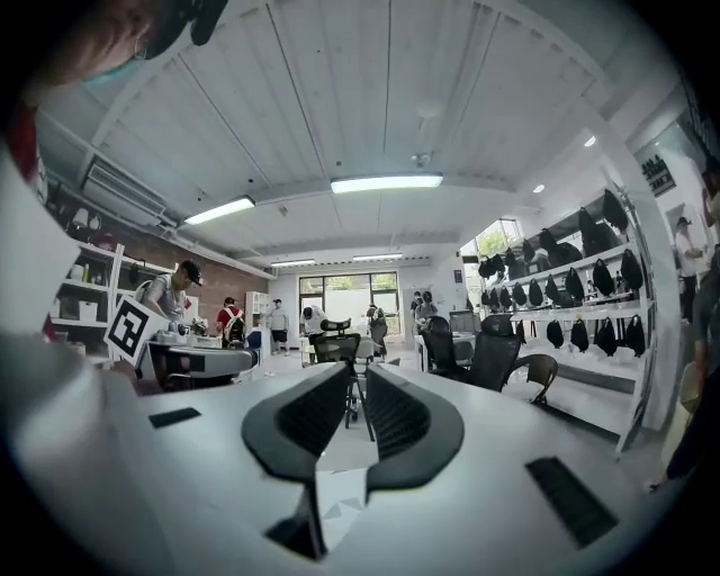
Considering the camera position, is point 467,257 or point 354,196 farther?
point 467,257

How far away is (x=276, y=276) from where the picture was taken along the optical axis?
497.8cm

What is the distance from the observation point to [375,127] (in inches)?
50.15

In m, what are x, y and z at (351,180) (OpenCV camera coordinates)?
(-0.073, -1.000, 1.535)

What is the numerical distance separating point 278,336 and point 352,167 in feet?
15.901

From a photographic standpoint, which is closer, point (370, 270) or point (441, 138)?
point (441, 138)

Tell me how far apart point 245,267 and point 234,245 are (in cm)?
76.8

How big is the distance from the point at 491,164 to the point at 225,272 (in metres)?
5.759

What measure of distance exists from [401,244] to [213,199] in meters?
3.617

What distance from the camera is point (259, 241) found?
3.509 meters

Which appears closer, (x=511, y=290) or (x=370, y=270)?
(x=511, y=290)

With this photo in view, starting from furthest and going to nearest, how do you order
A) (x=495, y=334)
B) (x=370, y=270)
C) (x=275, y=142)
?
(x=370, y=270) → (x=275, y=142) → (x=495, y=334)

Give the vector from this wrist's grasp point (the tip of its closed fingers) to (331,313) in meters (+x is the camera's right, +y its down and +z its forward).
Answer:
(-0.784, 0.857, 4.658)

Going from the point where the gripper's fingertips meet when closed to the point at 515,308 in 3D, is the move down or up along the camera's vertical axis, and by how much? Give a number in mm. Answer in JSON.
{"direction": "down", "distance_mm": 311}

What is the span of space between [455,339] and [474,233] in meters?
2.509

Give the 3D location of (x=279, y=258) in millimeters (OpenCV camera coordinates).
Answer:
(-2223, -655, 4477)

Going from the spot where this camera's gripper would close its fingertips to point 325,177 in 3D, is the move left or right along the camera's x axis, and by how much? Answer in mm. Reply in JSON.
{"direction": "left", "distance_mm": 409}

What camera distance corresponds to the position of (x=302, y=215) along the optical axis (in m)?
2.720

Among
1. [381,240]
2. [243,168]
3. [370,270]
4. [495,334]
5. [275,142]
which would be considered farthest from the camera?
[370,270]

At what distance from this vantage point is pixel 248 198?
163.4 centimetres

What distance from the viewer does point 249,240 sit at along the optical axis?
133.58 inches

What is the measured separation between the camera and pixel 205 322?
2.870 meters

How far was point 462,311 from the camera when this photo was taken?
4751mm

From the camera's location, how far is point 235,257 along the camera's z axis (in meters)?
3.920

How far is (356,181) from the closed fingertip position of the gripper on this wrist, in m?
1.789

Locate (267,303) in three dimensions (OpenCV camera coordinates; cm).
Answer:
(-287.0, 67.9, 491.1)

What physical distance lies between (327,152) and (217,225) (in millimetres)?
2603
